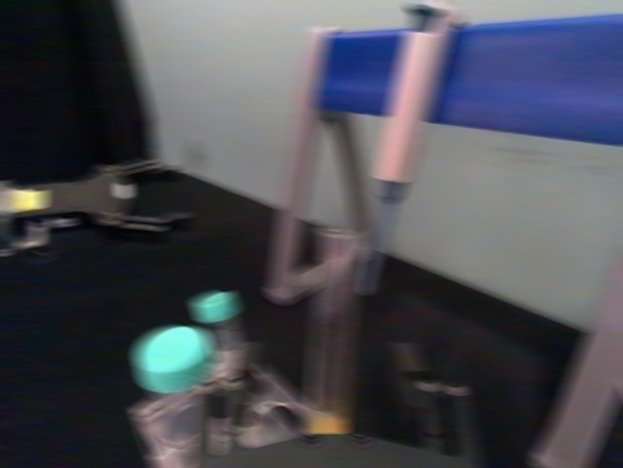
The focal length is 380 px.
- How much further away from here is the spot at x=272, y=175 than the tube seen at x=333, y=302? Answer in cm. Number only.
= 49.6
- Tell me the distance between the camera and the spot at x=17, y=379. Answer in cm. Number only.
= 33.3
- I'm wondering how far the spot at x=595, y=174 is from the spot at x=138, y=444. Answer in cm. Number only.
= 42.5
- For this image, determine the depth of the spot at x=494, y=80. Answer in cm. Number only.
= 24.9
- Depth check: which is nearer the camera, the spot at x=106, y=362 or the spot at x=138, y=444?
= spot at x=138, y=444
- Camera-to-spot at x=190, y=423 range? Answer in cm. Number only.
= 19.5
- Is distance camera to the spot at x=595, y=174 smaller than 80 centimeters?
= Yes
